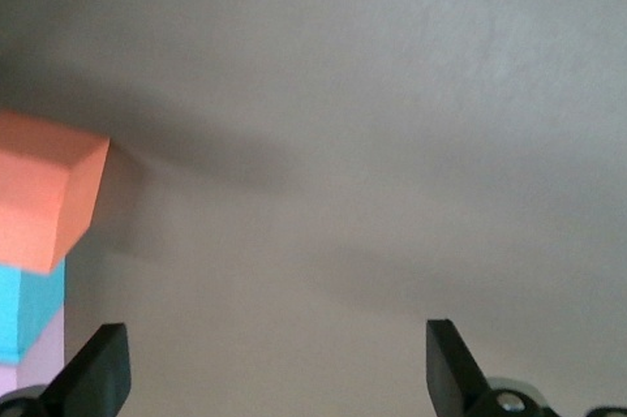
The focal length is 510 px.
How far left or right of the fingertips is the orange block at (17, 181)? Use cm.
Left: 13.1 centimeters

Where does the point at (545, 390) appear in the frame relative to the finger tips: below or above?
Below

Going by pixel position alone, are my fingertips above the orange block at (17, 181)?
No

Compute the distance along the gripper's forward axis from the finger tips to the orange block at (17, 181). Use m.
0.084 meters

